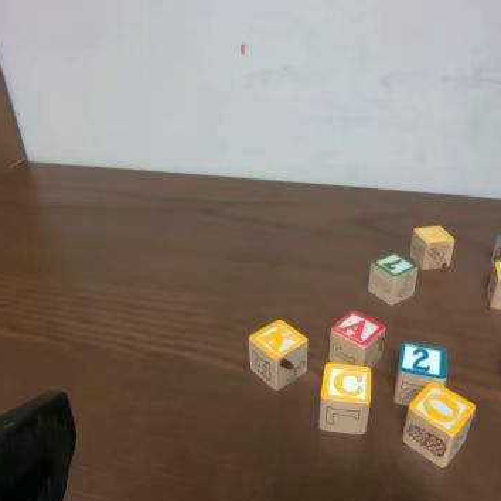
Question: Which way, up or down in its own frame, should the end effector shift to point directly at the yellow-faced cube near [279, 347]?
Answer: Down

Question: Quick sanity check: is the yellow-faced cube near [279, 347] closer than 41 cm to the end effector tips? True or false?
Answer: True

